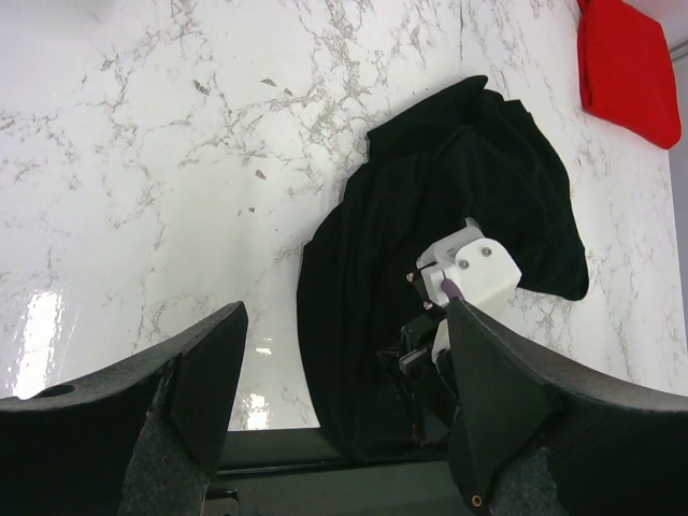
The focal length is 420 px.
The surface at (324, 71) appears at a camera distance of 423 mm.
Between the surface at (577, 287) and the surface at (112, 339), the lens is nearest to the surface at (112, 339).
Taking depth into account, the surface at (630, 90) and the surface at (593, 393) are 806 mm apart.
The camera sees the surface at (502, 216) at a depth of 447 mm.
